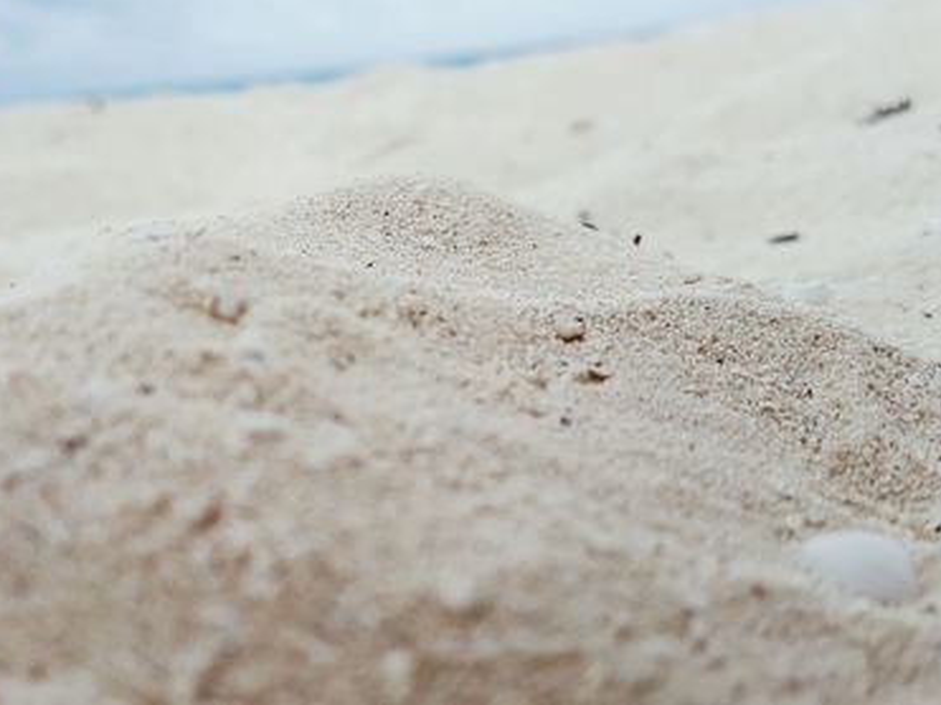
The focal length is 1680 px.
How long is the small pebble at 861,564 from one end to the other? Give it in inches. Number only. 0.7
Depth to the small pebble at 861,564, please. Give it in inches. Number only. 10.2
